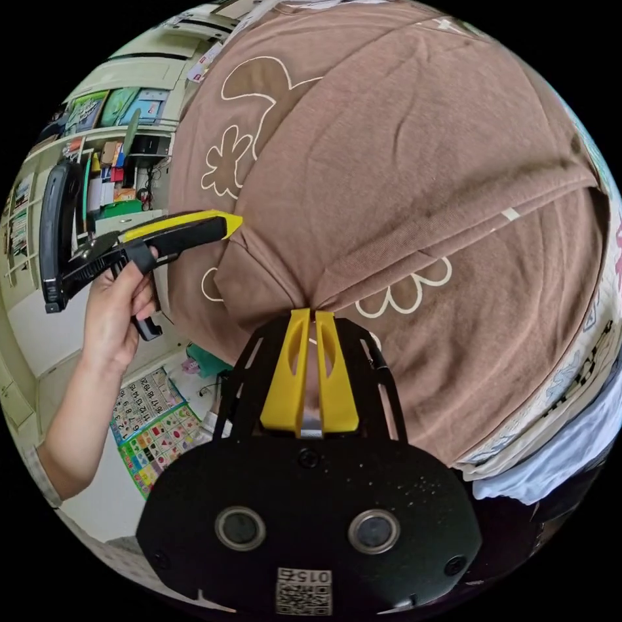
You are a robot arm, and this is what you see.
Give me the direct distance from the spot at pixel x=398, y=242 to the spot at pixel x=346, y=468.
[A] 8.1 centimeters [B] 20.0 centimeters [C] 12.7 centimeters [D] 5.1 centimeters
[C]
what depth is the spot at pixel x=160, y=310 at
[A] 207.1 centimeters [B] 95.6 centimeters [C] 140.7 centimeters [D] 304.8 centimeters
[A]
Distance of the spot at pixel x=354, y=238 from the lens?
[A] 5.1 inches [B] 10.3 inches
[A]
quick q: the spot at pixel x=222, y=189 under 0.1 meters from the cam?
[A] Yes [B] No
[B]
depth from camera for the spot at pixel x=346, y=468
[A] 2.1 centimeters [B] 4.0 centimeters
[B]
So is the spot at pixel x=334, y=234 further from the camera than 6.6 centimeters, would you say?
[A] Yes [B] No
[A]
